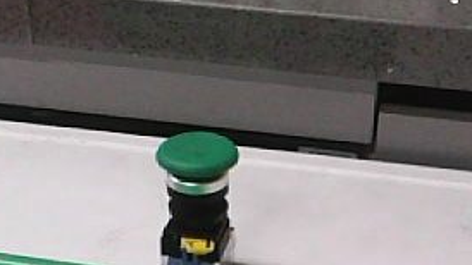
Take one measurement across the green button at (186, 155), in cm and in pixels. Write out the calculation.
Real span ≈ 3.7 cm
Edge pixels: (157, 155), (238, 155)
Span in the image = 238 − 157 = 81 px
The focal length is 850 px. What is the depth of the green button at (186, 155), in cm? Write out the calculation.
Distance = focal length × real span / span in the image = 850 × 3.7 / 81 = 38.8 cm
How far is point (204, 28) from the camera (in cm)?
52.3
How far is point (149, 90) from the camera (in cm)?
56.6
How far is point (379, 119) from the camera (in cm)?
54.8
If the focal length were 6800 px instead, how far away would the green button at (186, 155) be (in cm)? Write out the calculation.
Distance = focal length × real span / span in the image = 6800 × 3.7 / 81 = 310.6 cm
